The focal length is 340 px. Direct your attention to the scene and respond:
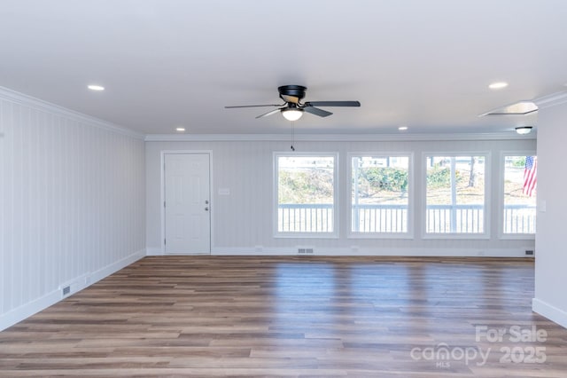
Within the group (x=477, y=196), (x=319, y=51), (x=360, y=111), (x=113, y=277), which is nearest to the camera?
(x=319, y=51)

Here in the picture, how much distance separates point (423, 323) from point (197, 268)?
3.78 metres

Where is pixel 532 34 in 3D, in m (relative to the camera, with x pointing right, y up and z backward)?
(1.54, 0.95, -2.07)

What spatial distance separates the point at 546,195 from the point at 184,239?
19.6 feet

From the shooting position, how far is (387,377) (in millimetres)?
2539

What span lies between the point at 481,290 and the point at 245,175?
448 cm

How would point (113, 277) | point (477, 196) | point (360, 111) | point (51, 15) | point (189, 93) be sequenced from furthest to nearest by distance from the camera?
point (477, 196) → point (113, 277) → point (360, 111) → point (189, 93) → point (51, 15)

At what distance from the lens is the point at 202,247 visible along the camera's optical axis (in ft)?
22.7

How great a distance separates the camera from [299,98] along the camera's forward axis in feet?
10.5

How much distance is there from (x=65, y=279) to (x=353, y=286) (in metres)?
3.80

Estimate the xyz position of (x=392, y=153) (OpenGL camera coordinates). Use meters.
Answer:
(2.19, 0.72, -6.76)

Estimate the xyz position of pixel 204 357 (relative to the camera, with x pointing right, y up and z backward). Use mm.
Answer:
(-668, -1415, -2828)

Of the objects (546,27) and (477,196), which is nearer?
(546,27)

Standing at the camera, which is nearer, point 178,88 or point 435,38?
point 435,38

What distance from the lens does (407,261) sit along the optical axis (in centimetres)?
627

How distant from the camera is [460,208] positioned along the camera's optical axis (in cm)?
675

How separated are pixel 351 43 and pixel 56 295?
436cm

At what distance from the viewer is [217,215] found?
6883 millimetres

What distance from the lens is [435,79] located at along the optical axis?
301cm

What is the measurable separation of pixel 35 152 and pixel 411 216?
623 centimetres

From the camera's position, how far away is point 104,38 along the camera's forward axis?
2141 millimetres

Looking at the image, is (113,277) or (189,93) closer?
(189,93)

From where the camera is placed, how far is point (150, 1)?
173cm
